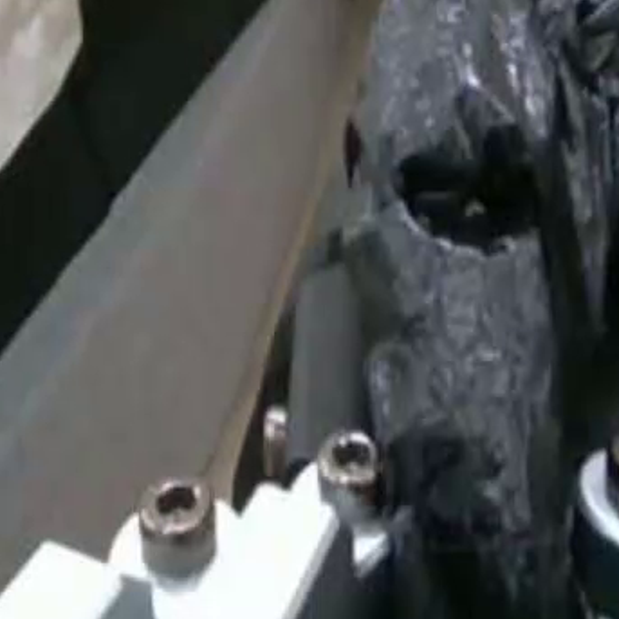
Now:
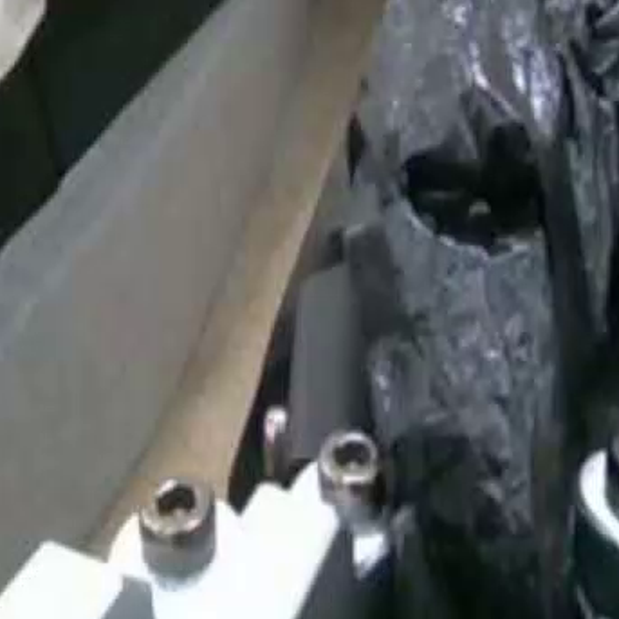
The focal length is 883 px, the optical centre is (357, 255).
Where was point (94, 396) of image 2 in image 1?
[159, 406]
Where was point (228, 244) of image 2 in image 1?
[279, 247]
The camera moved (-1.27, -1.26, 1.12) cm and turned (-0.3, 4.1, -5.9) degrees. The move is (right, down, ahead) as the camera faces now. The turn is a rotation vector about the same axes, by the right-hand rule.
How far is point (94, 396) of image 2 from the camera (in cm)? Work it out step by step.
Same point in image 1: (159, 406)
Lens distortion: small, but non-square pixels can throw off triangulation
Depth ≈ 62.8 cm
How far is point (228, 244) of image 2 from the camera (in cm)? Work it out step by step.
Same point in image 1: (279, 247)
Lens distortion: small
With the camera's turn undone = (279, 247) rotated by (0.3, -4.1, 5.9) degrees = (216, 231)
Parallax in y = 231 − 244 = -13 px
Pixels from centre = 231 − 255 = -24 px
Depth = (focal length × move down − pixels from centre × move ahead) / parallax = (883 × (-1.26) − (-24) × 1.12) / (-13) = (-1112.58 − (-26.88)) / (-13) = -1085.7 / (-13) = 83.5 cm
